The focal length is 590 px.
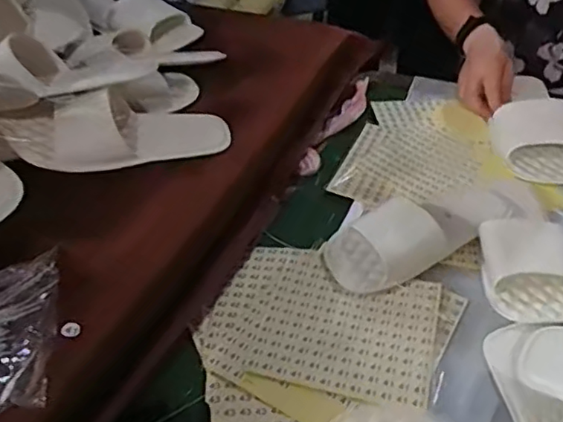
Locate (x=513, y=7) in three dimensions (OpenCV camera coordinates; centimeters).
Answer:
(39.2, -34.4, 99.3)

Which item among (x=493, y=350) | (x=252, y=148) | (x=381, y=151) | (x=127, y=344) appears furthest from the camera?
(x=381, y=151)

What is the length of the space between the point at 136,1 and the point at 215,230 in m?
0.43

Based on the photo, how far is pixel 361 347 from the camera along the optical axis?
22.36 inches

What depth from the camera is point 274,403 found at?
52.7 centimetres

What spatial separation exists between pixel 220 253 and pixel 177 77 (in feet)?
0.81

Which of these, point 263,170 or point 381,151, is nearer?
point 263,170

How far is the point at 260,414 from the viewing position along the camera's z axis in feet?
1.70

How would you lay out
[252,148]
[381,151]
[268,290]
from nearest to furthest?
[268,290]
[252,148]
[381,151]

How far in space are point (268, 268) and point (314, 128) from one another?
0.23 meters

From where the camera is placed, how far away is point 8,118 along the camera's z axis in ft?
2.04

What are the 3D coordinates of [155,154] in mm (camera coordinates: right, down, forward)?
(-134, -60, 625)

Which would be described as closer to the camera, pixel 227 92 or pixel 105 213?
pixel 105 213

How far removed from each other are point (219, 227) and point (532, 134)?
45.9 centimetres

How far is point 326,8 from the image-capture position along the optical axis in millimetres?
1625

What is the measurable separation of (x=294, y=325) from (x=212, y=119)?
0.811 ft

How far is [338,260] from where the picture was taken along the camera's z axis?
0.65 metres

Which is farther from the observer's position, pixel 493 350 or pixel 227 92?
pixel 227 92

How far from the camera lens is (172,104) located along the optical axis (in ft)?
2.25

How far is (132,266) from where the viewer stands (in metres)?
0.52

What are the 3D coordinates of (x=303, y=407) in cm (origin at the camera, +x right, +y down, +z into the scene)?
(1.9, 17.4, 52.1)

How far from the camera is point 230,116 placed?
2.348 feet
